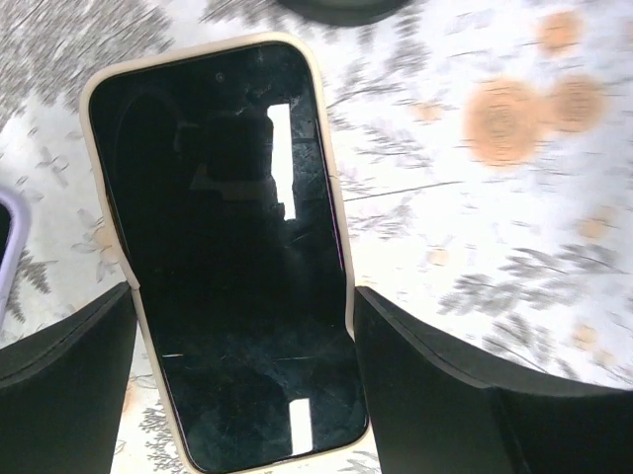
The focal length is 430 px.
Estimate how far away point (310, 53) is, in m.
0.127
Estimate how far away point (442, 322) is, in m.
0.231
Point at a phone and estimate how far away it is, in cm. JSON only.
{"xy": [204, 120], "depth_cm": 12.8}
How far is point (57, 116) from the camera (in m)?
0.204
